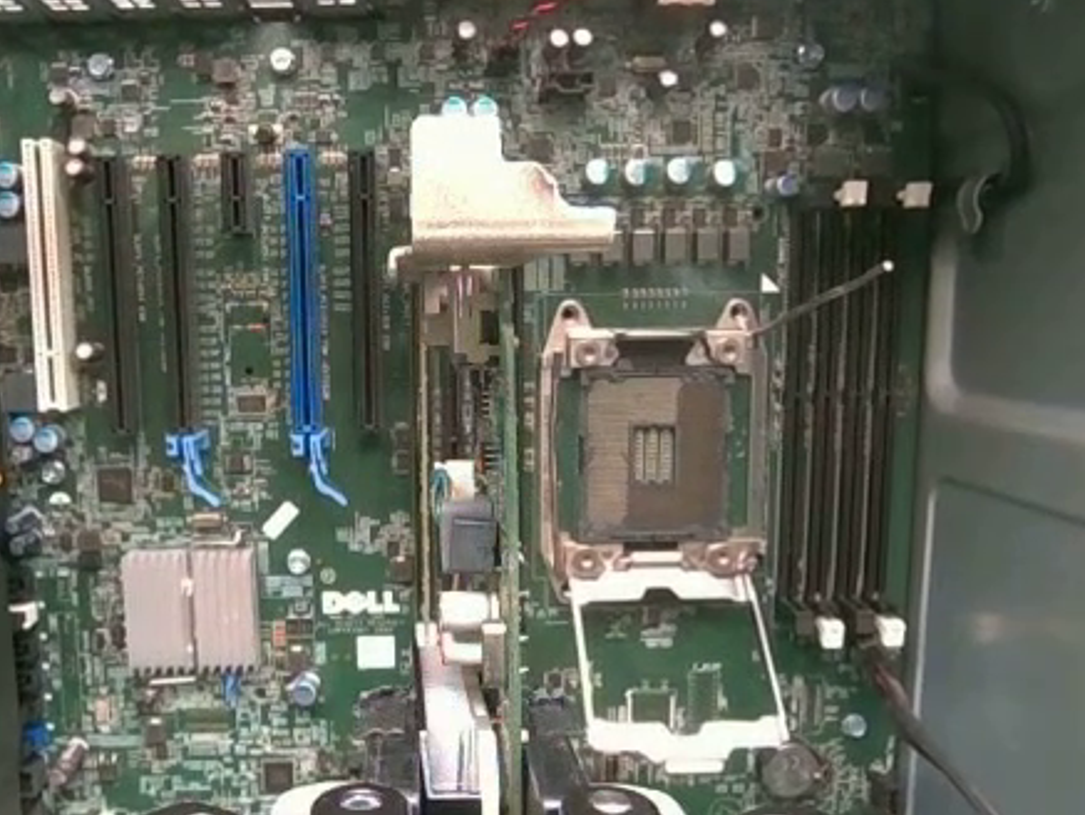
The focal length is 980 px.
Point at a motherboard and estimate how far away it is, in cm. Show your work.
Pixel: (234, 654)
Endpoints: (7, 441), (918, 368)
Size in pixels = sqrt((918 - 7)**2 + (441 - 368)**2) = 914 px
Real size ~ 30.6 cm
Distance = focal length * real size / size in pixels = 980 * 30.6 / 914 = 32.8 cm
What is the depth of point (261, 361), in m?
0.326
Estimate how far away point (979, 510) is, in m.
0.301
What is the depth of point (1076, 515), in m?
0.257
